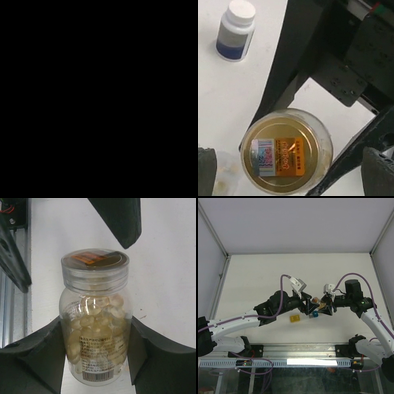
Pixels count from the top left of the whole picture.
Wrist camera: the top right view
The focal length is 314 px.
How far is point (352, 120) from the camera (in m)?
0.51
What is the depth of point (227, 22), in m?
0.44
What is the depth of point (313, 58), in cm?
20.4
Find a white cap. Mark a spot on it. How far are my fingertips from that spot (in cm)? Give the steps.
Where the fingertips would meet: pixel (287, 154), depth ≈ 14.9 cm
White cap: pixel (242, 9), depth ≈ 43.4 cm
Ahead = object depth - fingertip depth = 43.4 - 14.9 = 28.5 cm
Right of the fingertips ≈ -6.2 cm
Down from the fingertips ≈ -16.6 cm
Distance = √(ahead² + right² + down²) = √(28.5² + (-6.2)² + (-16.6)²) = 33.6 cm
